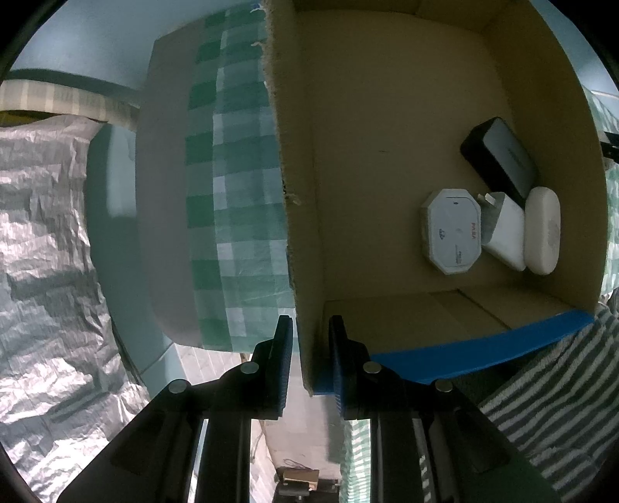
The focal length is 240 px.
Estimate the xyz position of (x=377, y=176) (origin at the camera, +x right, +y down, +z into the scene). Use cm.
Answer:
(5.9, -7.0, 18.4)

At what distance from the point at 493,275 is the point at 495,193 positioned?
0.08 meters

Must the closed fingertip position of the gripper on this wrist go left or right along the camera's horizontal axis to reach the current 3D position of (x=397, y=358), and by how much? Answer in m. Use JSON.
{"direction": "right", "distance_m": 0.049}

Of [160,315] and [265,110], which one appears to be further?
[160,315]

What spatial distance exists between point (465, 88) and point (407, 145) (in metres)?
0.11

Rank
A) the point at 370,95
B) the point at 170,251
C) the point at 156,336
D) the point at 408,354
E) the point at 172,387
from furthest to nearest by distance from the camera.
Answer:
the point at 156,336, the point at 170,251, the point at 370,95, the point at 408,354, the point at 172,387

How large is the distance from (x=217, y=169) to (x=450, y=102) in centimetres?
23.2

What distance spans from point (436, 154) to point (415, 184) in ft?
0.12

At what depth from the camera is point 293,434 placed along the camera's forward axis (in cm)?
109.5

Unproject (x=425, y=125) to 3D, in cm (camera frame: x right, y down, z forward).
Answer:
(10.7, -12.1, 17.0)

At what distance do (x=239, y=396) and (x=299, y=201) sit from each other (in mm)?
78

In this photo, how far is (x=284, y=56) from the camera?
0.09 meters

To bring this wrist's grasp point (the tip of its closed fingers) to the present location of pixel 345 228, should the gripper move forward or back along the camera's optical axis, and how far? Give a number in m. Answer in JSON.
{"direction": "forward", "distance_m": 0.064}

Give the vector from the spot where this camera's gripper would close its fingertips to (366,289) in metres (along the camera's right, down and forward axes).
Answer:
(0.053, -0.010, 0.071)

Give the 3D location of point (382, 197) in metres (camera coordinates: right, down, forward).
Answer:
(0.063, -0.052, 0.186)

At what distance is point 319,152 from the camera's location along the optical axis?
18.4 centimetres

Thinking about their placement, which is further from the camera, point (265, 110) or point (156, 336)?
point (156, 336)

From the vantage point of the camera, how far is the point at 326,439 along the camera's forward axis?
109.7 cm

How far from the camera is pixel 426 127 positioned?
17.0 centimetres

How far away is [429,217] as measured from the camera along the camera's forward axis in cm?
17.0

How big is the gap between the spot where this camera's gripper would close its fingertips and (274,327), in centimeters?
9.8

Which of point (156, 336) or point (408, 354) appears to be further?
point (156, 336)

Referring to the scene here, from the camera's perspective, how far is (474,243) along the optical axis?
16.7cm

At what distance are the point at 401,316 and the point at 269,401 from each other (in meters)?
0.12

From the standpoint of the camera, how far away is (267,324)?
0.22 meters

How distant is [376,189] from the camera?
18.6cm

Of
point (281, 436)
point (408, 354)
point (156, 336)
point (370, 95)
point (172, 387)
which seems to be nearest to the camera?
point (172, 387)
